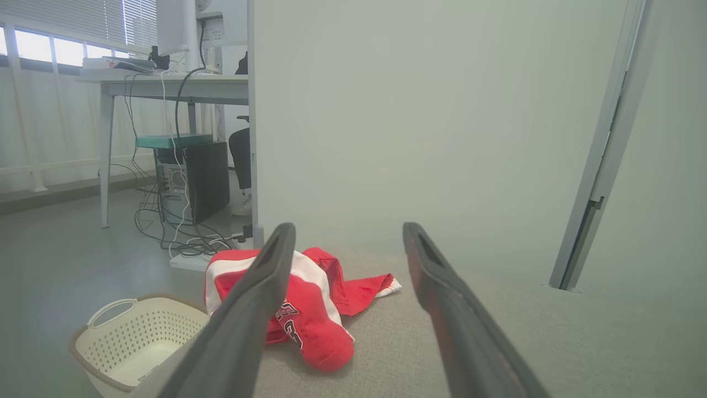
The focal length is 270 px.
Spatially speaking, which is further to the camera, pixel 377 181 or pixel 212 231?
pixel 212 231

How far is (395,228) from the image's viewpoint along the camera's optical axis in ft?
2.761

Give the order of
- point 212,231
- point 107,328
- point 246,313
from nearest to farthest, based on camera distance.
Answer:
1. point 246,313
2. point 107,328
3. point 212,231

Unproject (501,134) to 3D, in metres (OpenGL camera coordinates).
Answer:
(0.379, 0.198, -0.687)

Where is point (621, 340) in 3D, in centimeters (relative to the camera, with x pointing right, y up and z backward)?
(35.3, -17.1, -33.8)

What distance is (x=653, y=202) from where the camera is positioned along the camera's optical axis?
61.6 cm

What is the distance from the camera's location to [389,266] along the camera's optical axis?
0.512 meters

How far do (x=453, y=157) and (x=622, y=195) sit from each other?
415 mm

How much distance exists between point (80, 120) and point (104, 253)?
1.110m

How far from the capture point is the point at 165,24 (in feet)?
3.316

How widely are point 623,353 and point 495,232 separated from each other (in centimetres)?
45.5

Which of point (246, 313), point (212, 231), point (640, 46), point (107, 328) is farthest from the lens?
point (212, 231)

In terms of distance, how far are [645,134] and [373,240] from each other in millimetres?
727

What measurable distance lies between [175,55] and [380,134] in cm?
91.8

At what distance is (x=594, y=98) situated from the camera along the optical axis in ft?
1.992

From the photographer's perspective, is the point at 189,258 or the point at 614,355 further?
the point at 189,258

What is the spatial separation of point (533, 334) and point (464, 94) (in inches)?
22.82

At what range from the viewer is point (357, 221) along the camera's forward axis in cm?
87.9

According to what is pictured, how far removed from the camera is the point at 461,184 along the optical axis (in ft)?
2.458

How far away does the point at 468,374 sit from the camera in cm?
5.7

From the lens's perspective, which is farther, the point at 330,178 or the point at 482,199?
the point at 330,178

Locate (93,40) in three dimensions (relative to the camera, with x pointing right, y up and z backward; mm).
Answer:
(-1692, 1114, -1655)

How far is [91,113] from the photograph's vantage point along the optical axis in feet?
5.848
